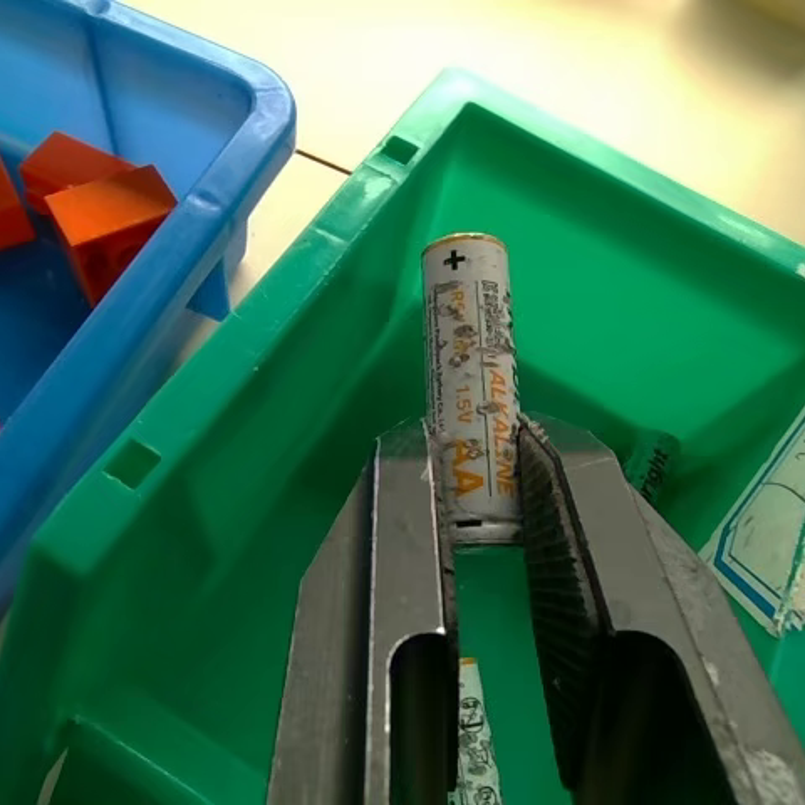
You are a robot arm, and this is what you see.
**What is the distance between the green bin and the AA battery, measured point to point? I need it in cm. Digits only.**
10.3

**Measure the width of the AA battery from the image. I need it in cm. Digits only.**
1.4

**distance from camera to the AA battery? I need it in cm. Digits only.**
10.3

